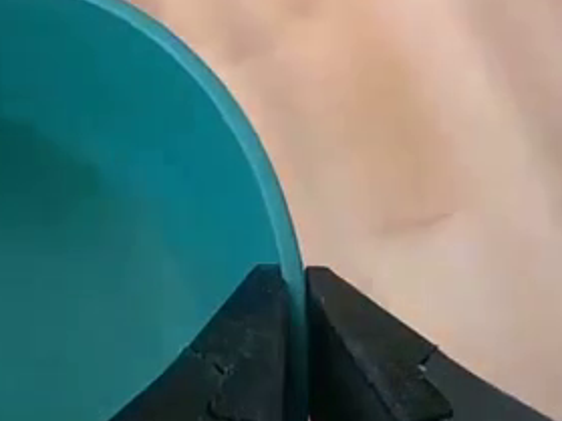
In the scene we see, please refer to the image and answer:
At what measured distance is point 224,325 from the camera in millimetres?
82

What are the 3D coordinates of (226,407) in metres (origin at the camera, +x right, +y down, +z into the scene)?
(-0.005, 0.019, 0.062)

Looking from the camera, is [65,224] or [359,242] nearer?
[65,224]

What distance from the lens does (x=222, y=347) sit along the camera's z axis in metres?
0.08

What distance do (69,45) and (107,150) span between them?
0.03 m

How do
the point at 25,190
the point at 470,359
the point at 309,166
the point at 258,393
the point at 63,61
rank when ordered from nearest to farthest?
the point at 258,393, the point at 63,61, the point at 25,190, the point at 470,359, the point at 309,166

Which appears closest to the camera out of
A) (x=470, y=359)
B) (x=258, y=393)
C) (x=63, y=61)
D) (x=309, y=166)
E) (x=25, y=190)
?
(x=258, y=393)

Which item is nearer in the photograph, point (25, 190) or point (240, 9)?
point (25, 190)

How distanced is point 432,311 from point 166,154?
0.726ft

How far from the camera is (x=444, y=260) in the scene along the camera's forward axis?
13.09 inches

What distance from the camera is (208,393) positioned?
0.212ft

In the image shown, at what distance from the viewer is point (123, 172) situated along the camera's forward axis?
0.499ft

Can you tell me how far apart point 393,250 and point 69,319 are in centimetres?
20.7

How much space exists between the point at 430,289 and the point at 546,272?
5.5 cm

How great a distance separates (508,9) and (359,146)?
0.11 meters

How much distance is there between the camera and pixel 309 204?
1.139 ft

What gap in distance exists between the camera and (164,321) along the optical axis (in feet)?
0.51

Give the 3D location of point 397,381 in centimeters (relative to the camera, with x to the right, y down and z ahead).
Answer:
(1.2, 1.7, 6.9)

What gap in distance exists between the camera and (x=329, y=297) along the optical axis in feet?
0.31

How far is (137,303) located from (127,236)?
16 millimetres

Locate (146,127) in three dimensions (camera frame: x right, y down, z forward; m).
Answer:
(-0.029, -0.018, 0.139)

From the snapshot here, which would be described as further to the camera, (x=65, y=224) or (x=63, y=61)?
(x=65, y=224)

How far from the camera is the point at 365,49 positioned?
359 millimetres
